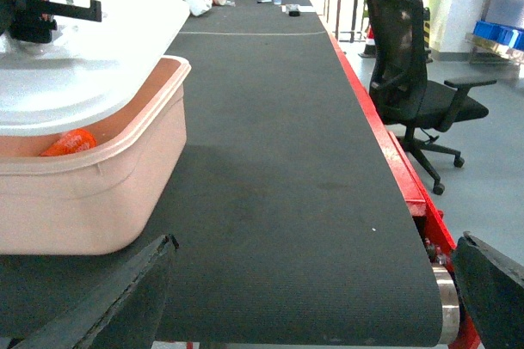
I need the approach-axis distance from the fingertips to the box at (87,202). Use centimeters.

Estimated 18.1 cm.

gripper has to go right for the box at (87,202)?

Nope.

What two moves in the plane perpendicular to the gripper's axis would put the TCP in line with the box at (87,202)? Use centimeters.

Shift 19.1 cm left and 11.8 cm down.

